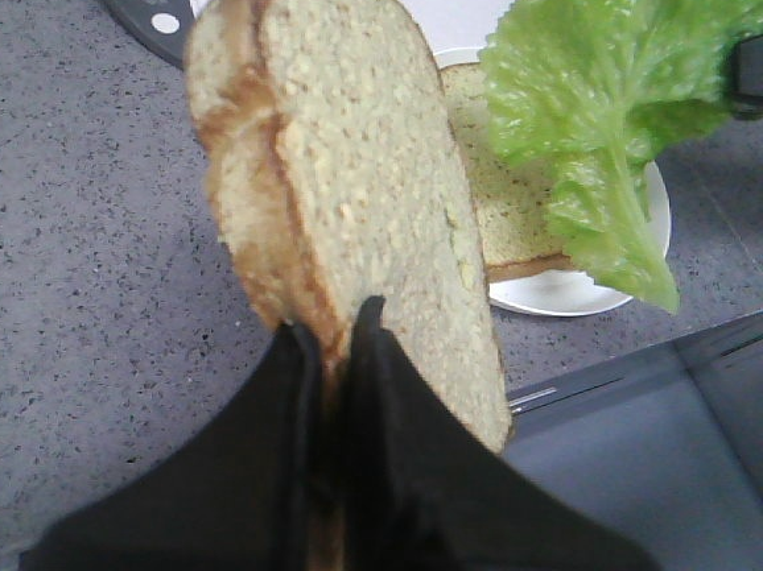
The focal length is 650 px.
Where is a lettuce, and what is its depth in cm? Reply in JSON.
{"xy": [602, 62], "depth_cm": 25.4}
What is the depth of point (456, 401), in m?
0.17
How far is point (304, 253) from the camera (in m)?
0.11
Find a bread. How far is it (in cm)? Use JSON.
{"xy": [508, 194], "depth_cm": 35.7}
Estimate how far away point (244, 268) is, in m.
0.12
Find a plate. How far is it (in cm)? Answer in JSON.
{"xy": [553, 293], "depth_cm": 35.3}
